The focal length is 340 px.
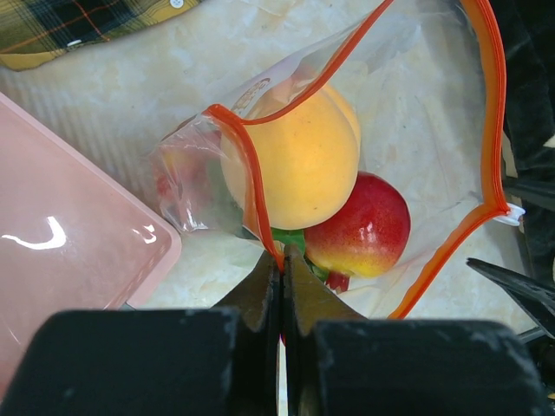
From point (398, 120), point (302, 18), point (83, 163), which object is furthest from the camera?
point (398, 120)

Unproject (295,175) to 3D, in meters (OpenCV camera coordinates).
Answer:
(0.006, -0.015, 0.155)

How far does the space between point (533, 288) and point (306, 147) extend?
144mm

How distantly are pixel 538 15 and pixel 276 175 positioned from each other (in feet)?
1.175

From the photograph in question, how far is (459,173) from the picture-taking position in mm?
434

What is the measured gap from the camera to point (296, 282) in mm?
99

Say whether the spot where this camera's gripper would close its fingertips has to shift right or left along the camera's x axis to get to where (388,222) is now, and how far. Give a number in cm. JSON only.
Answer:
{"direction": "right", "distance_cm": 6.5}

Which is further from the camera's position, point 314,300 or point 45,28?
point 45,28

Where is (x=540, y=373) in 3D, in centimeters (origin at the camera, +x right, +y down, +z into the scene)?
(34.0, 21.6, 44.1)

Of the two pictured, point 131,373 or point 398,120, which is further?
point 398,120

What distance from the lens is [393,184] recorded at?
1.337 feet

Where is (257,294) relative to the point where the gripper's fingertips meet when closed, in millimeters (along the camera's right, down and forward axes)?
(-7, 4, -59)

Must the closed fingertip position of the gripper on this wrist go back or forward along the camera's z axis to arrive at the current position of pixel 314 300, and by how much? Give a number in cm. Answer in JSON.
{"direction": "back", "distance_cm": 6.3}

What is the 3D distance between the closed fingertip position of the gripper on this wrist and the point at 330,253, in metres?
0.072

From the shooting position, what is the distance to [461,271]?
1.419 ft

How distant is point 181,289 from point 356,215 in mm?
213

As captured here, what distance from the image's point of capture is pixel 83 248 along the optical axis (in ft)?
1.033

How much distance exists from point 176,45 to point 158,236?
0.193m

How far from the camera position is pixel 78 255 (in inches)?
12.35

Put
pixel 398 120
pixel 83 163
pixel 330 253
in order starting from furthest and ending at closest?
pixel 398 120 → pixel 83 163 → pixel 330 253

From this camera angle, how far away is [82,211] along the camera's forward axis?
0.315m

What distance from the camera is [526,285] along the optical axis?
7.11 inches

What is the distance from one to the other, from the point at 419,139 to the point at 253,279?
0.378 m

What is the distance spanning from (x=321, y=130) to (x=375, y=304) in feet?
0.987

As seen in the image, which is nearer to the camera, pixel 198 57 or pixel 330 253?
pixel 330 253

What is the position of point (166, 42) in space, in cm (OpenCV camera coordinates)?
(-11.7, -16.7, 33.8)

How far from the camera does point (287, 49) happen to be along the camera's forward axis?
372mm
